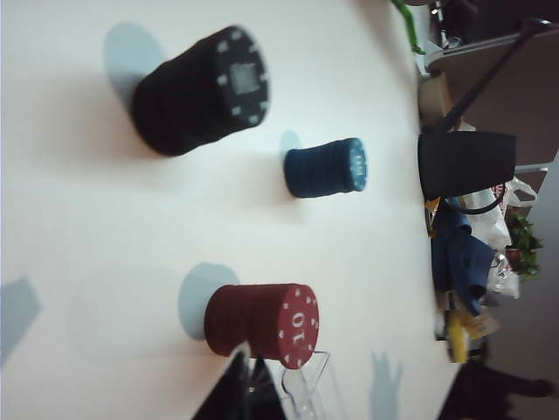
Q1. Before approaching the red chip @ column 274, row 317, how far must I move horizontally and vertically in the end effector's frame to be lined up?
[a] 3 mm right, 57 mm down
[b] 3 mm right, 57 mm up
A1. a

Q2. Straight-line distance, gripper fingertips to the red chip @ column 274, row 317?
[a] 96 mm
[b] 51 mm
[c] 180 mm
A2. a

